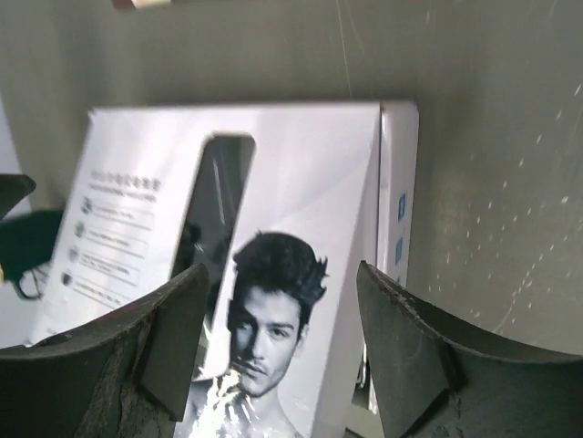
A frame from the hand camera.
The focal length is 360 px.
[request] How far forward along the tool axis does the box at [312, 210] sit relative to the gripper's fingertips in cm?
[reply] 4.6
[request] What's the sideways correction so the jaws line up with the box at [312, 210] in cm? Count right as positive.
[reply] 1.5
